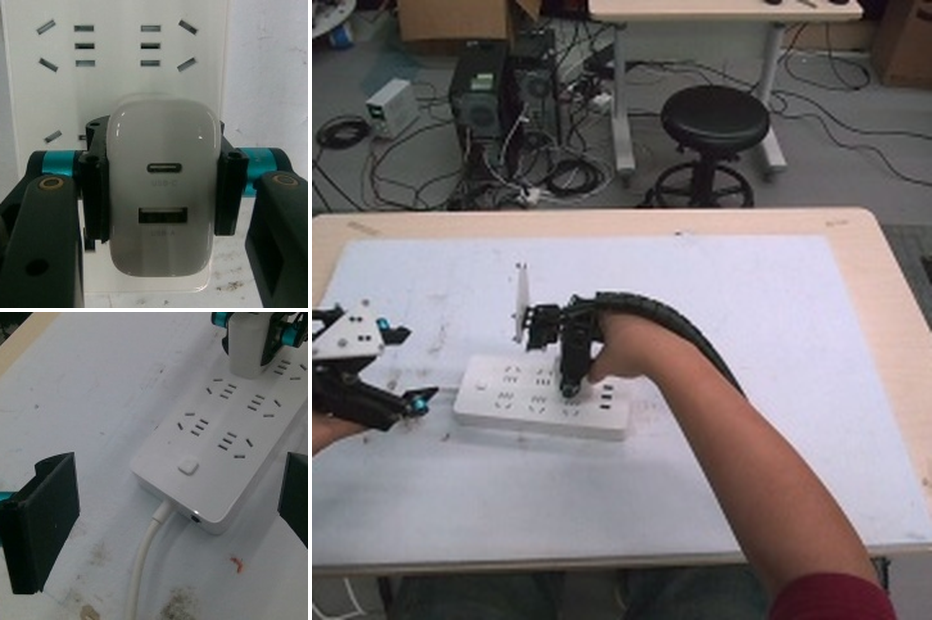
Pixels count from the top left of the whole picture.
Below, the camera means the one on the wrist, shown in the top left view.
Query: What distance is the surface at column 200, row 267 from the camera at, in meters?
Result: It's about 0.086 meters away.
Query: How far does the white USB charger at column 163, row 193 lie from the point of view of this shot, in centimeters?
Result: I'd estimate 8.0 centimeters.
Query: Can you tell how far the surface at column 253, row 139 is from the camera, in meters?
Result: It's 0.151 meters away.
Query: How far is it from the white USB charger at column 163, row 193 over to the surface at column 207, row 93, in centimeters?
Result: roughly 5.2 centimeters
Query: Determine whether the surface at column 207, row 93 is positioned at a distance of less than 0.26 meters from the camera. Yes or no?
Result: yes
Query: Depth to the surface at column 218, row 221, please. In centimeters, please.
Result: Approximately 8.5 centimeters.
